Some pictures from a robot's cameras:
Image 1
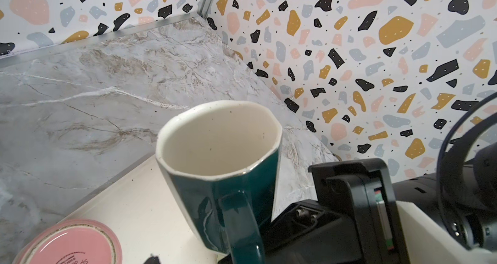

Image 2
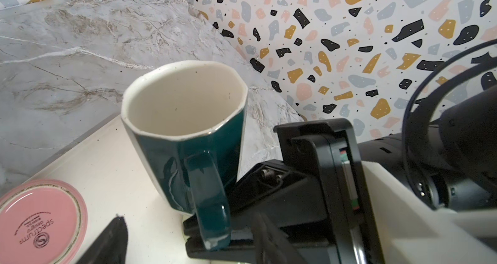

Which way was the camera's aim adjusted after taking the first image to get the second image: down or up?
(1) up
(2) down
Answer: 2
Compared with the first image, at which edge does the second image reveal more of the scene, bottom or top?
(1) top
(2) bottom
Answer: 2
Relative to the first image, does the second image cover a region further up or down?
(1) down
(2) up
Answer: 1
